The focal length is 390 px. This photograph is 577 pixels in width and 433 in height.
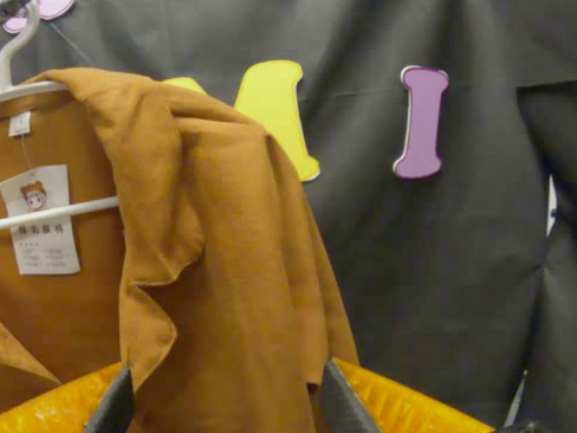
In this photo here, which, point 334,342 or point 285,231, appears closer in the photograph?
point 285,231

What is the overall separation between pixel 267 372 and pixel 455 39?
956 mm

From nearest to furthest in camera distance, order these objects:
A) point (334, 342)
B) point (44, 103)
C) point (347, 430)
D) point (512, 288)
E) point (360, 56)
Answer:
point (347, 430), point (44, 103), point (334, 342), point (360, 56), point (512, 288)

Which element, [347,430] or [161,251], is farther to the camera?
[161,251]

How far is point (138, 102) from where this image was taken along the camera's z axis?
0.201 metres

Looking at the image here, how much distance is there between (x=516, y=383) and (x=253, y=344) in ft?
3.803

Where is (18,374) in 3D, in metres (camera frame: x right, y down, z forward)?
(-0.194, 0.136, 0.206)

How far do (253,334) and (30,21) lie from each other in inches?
11.32

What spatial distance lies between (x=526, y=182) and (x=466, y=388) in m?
0.712

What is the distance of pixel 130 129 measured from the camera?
193mm

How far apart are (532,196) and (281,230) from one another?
89.5cm

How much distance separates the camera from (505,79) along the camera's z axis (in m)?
0.817

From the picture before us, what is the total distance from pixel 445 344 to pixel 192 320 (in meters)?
0.956

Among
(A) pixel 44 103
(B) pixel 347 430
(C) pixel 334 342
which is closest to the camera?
(B) pixel 347 430

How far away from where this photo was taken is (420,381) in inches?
39.71

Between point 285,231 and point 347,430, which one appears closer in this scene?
point 347,430

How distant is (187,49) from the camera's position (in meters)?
0.720

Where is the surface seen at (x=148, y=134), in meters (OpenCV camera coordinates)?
(-0.078, -0.053, 0.200)

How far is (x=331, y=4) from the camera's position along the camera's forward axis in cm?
76.0

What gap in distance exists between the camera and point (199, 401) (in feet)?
0.825

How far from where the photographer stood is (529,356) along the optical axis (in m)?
0.915

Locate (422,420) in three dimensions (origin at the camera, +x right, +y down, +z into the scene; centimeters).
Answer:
(4.2, 6.7, 9.2)

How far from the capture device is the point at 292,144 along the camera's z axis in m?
0.789
